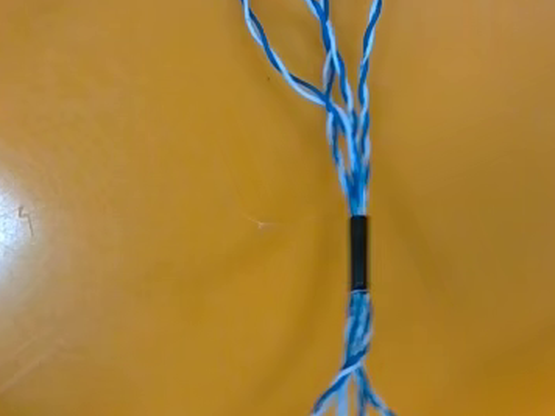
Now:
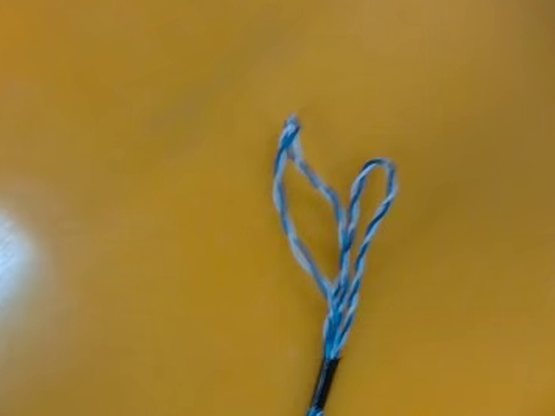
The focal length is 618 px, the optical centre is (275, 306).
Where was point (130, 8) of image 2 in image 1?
out of view
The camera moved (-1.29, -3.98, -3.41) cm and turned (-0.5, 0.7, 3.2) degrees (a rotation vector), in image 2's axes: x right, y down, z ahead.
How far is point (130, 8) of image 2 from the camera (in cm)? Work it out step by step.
Same point in image 1: out of view, so can't triangulate
Depth ≈ 16.8 cm
